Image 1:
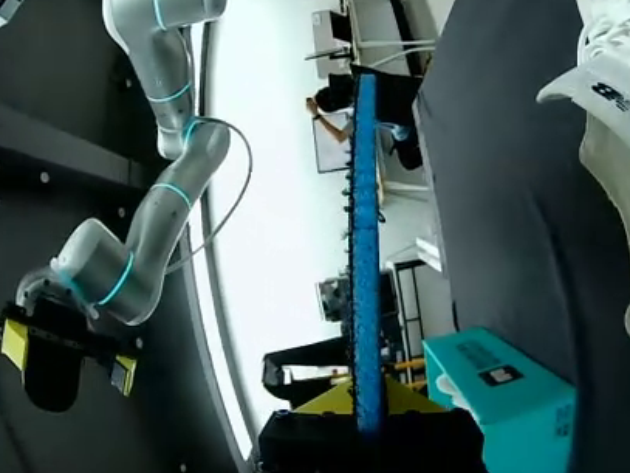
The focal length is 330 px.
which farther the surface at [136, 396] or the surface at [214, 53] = the surface at [214, 53]
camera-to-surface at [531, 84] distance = 0.31 m
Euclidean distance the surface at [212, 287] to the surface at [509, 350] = 3.29 m
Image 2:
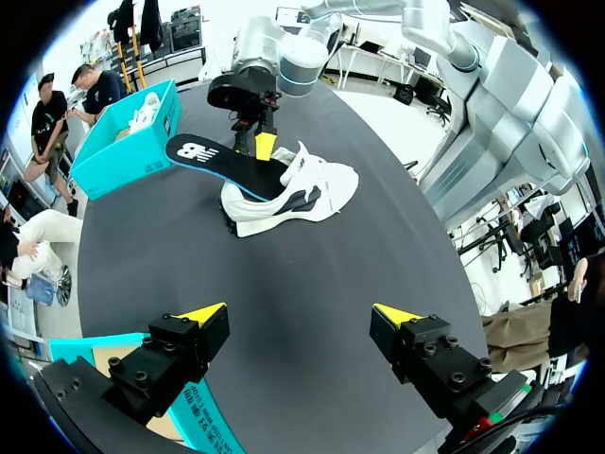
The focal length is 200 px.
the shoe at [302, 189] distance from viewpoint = 0.34 m
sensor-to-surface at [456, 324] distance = 0.34 m
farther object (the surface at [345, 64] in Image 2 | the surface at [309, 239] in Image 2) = the surface at [345, 64] in Image 2
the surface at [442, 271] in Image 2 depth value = 0.40 m
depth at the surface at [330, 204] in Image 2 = 0.39 m
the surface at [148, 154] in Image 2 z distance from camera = 0.35 m
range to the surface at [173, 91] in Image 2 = 0.44 m
